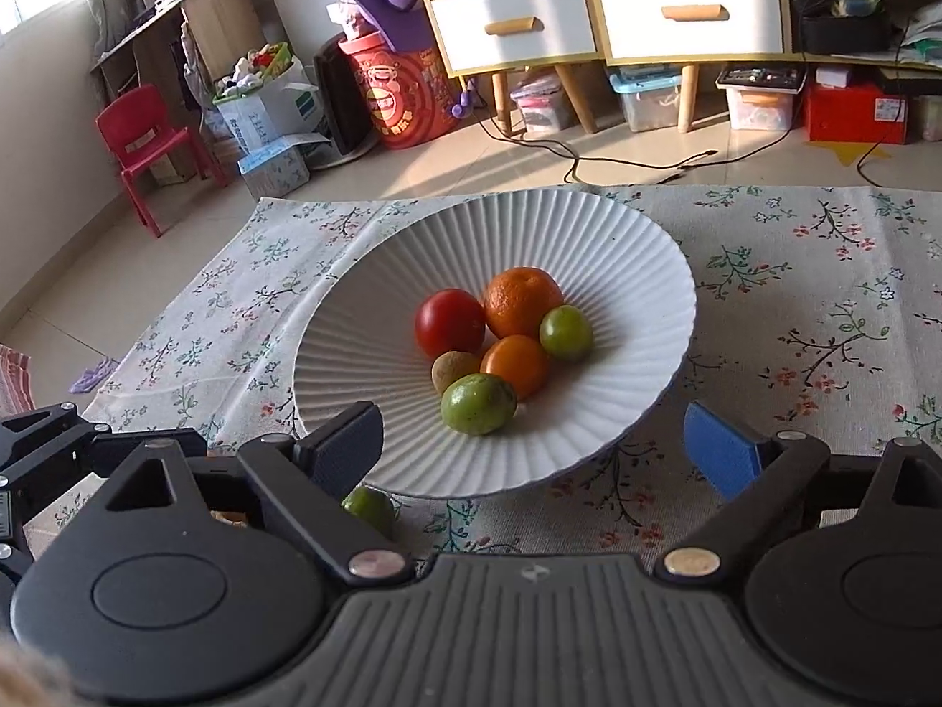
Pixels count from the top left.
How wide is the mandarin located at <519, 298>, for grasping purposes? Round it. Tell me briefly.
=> About 4 centimetres, judging by the image.
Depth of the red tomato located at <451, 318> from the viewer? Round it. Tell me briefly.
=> It's about 27 centimetres away.
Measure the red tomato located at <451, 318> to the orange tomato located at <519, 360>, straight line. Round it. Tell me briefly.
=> It's about 5 centimetres.
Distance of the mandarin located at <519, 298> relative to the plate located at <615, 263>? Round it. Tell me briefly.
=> That's roughly 6 centimetres.
